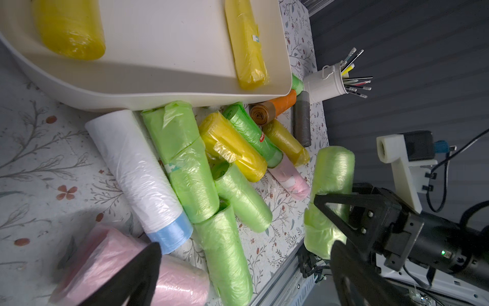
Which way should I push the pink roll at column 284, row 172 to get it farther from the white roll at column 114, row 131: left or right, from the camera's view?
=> right
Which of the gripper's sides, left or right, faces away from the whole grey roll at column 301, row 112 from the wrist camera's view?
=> left
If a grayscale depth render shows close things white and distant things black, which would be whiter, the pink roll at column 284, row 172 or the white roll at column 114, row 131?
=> the white roll
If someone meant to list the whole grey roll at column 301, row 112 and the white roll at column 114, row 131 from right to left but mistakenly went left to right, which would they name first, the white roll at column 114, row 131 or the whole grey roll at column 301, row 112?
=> the white roll
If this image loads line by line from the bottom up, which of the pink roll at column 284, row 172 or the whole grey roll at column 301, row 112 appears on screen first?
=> the pink roll
